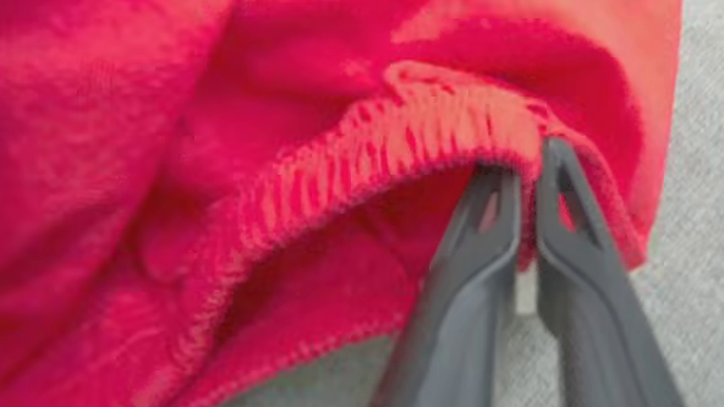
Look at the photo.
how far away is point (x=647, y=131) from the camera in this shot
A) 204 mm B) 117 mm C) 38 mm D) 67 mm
B

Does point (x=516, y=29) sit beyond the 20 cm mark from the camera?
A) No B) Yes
A

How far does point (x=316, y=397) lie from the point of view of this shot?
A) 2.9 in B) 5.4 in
B

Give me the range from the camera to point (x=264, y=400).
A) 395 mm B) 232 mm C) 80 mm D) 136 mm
D

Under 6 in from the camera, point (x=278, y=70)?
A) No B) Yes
B

